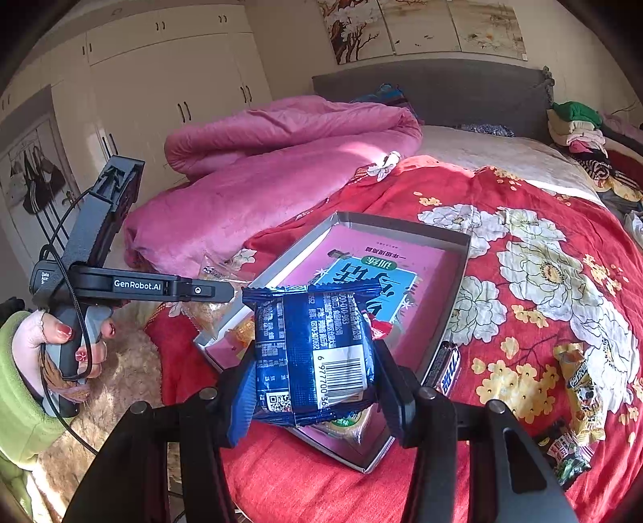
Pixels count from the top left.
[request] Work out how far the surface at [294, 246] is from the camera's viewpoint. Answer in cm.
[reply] 35.1 centimeters
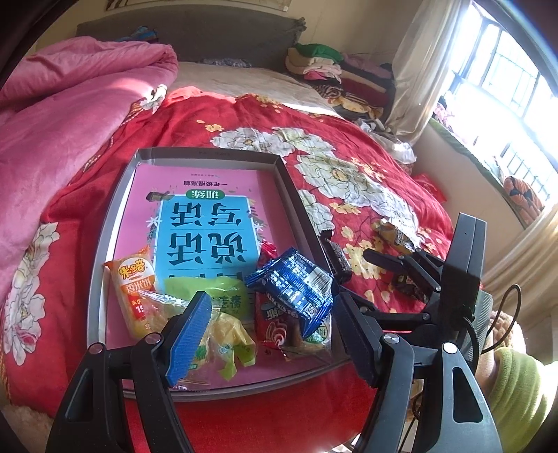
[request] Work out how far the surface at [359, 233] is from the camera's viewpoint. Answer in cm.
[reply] 29.6 centimeters
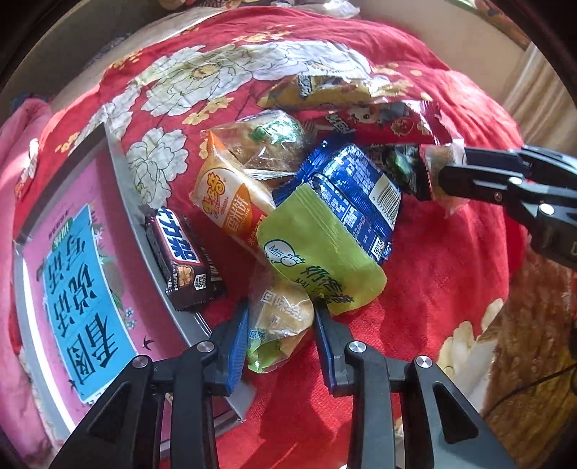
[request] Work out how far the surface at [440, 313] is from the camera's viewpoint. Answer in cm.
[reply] 10.8 centimeters
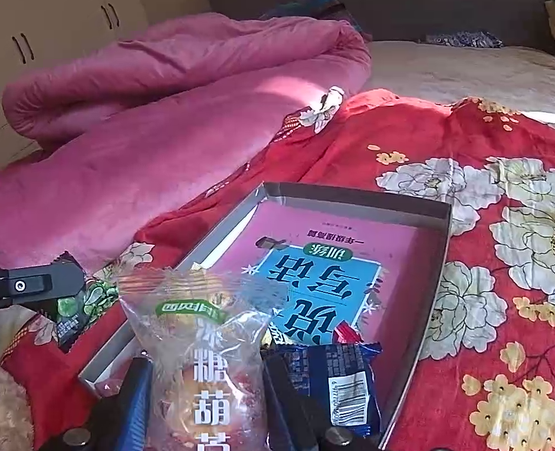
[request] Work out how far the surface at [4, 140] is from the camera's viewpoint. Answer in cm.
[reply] 170.4 centimeters
